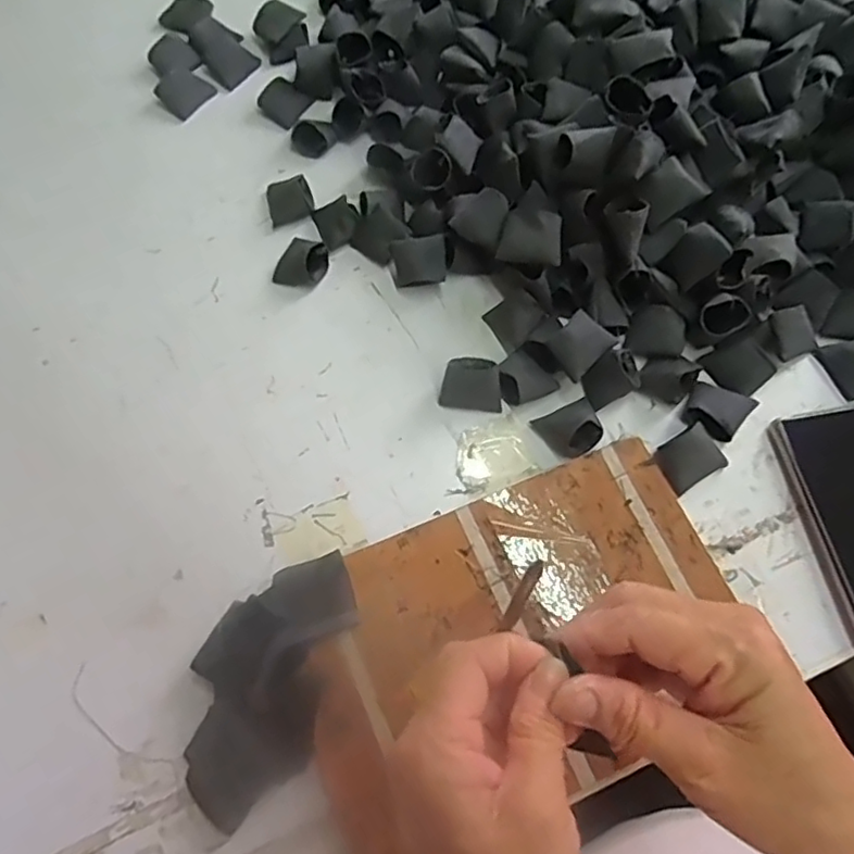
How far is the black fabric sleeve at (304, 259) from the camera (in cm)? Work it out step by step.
Endpoints: (276, 265), (329, 265)
Actual size ~ 4.2 cm
Size in the image = 329 - 276 = 53 px
Focal length ~ 660 px
Distance from the camera = focal length * actual size / size in the image = 660 * 4.2 / 53 = 52.3 cm
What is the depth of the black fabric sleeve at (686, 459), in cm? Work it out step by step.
Endpoints: (663, 475), (715, 441)
Actual size ~ 4.2 cm
Size in the image = sqrt((715 - 663)**2 + (475 - 441)**2) = 62 px
Distance from the camera = focal length * actual size / size in the image = 660 * 4.2 / 62 = 44.7 cm
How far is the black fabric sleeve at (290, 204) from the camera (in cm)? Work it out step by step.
Endpoints: (268, 208), (312, 193)
Actual size ~ 3.8 cm
Size in the image = sqrt((312 - 268)**2 + (208 - 193)**2) = 46 px
Distance from the camera = focal length * actual size / size in the image = 660 * 3.8 / 46 = 54.5 cm
